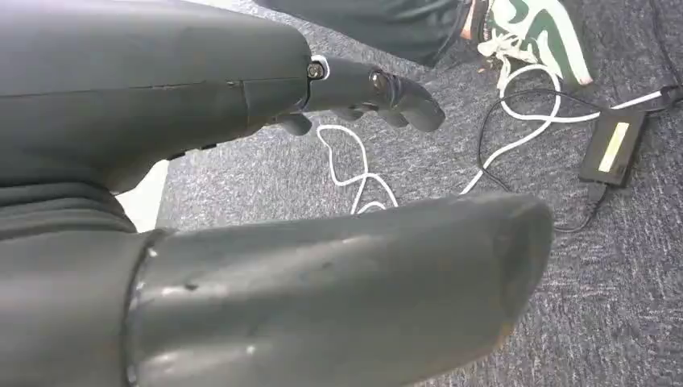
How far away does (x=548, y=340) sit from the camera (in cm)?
47.0

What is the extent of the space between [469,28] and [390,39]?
141 mm

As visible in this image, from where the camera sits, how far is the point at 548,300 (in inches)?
18.99

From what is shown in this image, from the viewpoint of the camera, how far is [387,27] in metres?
0.621

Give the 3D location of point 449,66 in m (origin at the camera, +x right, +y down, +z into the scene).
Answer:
(0.205, -0.258, 0.688)

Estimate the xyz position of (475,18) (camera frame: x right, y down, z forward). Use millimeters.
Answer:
(222, -307, 592)

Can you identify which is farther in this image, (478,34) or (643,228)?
(478,34)

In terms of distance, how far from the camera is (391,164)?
2.441 feet

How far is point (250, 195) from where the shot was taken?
1.074 metres

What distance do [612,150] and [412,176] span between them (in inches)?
13.03

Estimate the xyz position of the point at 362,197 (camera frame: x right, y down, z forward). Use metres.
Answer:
(0.033, 0.006, 0.778)

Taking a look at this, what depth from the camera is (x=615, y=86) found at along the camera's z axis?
1.613 feet

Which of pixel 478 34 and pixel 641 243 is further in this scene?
pixel 478 34

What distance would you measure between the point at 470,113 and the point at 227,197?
83.6 cm

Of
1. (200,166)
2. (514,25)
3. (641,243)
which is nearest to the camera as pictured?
(641,243)

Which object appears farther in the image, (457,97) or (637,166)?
(457,97)

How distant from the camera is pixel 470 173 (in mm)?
617

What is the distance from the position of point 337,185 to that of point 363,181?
82 mm

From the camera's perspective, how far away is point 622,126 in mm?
457

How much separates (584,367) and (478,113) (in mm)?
422

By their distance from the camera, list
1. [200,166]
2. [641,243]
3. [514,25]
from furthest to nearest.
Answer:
[200,166]
[514,25]
[641,243]

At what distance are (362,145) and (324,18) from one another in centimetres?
27.1

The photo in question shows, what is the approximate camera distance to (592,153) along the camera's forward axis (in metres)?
0.473
